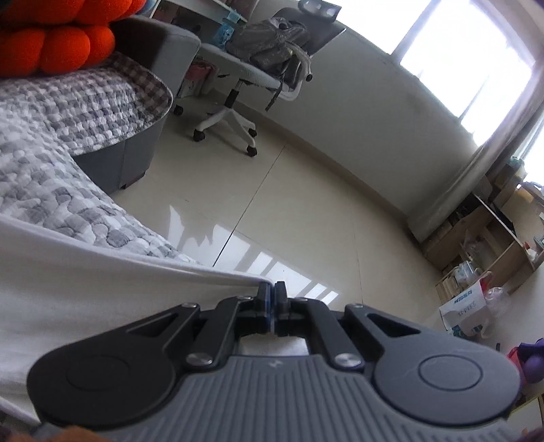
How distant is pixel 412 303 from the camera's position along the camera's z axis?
46.80 inches

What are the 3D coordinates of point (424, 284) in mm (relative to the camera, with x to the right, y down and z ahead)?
(1013, 390, 1448)

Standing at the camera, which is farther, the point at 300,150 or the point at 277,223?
the point at 300,150

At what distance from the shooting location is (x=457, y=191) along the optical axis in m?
1.59

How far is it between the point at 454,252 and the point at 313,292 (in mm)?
1591

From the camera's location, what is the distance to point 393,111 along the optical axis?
5.468 feet

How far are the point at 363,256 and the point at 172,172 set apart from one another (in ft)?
3.28

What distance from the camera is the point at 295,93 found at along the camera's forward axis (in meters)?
1.29

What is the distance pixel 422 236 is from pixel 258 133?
1.53 meters

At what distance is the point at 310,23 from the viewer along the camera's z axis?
113.5cm

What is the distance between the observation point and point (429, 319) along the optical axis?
3.808 ft

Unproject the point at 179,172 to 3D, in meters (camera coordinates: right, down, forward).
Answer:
(-0.374, -0.211, 0.945)

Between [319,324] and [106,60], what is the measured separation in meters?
0.65

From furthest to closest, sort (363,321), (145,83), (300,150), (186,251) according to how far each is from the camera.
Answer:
(300,150) > (186,251) > (145,83) > (363,321)

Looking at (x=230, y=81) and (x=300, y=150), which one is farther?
(x=300, y=150)

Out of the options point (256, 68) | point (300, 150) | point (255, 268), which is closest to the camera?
point (255, 268)

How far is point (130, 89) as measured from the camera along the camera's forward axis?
0.43 meters

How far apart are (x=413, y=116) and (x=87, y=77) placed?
2.05 metres

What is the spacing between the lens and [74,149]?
0.28 metres

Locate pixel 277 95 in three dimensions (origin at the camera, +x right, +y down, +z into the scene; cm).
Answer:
(2.0, -67.3, 118.8)

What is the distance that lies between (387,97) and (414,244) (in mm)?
1226

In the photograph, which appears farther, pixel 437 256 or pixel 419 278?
pixel 437 256

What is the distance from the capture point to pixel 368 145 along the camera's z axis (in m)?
1.85
